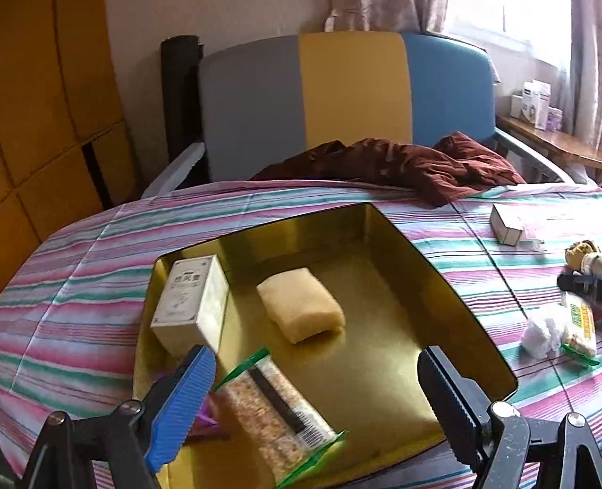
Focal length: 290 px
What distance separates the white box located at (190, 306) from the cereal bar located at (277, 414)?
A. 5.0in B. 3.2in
A.

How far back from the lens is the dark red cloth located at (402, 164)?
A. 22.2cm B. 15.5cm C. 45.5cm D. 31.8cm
C.

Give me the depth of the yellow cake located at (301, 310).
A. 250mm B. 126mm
A.

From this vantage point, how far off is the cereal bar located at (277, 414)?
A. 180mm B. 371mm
A.

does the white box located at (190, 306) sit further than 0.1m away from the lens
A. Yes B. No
A.

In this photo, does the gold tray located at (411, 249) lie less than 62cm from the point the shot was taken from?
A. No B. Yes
B.

